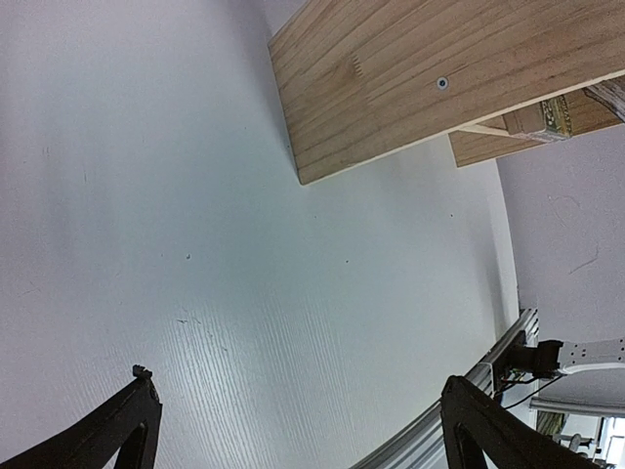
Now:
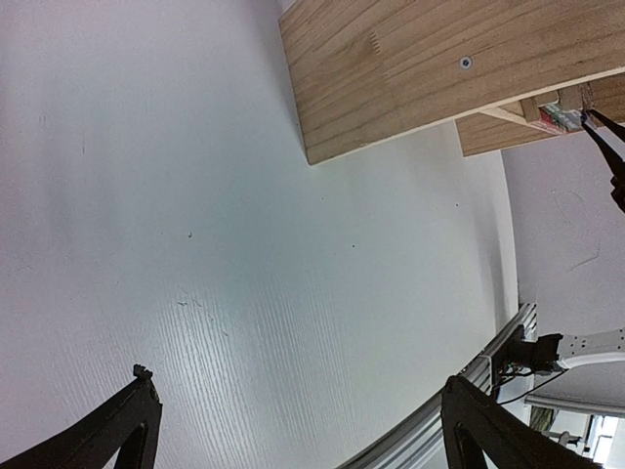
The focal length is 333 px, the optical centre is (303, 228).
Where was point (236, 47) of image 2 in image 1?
[227, 73]
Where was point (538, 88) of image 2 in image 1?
[511, 105]
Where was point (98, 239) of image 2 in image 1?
[101, 262]
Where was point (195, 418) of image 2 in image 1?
[198, 429]
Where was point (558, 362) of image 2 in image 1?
[559, 370]
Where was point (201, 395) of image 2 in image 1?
[203, 407]
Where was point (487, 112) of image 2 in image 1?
[467, 129]
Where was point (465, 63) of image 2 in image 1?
[441, 83]
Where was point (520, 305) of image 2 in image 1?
[521, 311]
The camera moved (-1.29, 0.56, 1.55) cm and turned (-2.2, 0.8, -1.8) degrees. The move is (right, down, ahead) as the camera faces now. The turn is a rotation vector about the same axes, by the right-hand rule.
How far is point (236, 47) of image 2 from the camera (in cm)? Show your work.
Same point in image 1: (227, 73)
Lens distortion: too large to triangulate
Estimated depth ≈ 33.0 cm
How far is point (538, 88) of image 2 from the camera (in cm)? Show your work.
Same point in image 1: (511, 105)
Lens distortion: too large to triangulate
Estimated depth ≈ 16.5 cm
